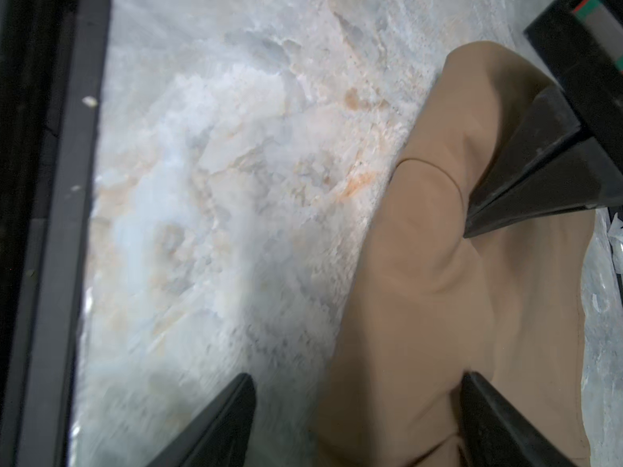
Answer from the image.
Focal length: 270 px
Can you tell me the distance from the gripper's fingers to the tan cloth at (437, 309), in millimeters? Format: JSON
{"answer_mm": 48}
